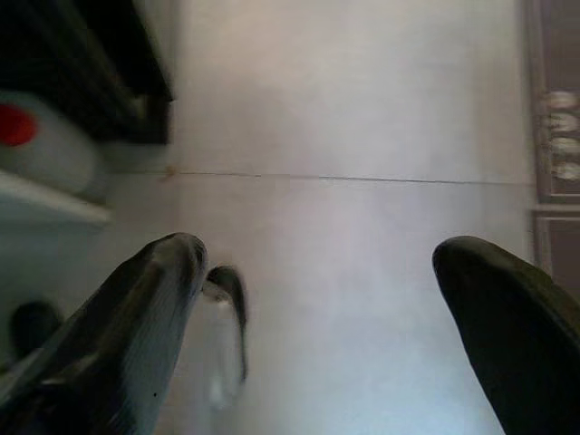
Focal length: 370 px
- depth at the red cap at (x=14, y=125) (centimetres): 38
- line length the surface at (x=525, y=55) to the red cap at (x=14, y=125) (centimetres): 92
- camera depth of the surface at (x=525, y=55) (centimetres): 78
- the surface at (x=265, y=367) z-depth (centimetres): 62
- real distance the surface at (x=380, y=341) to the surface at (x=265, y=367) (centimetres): 21
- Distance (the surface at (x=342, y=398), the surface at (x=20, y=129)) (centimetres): 60
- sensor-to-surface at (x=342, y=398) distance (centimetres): 63
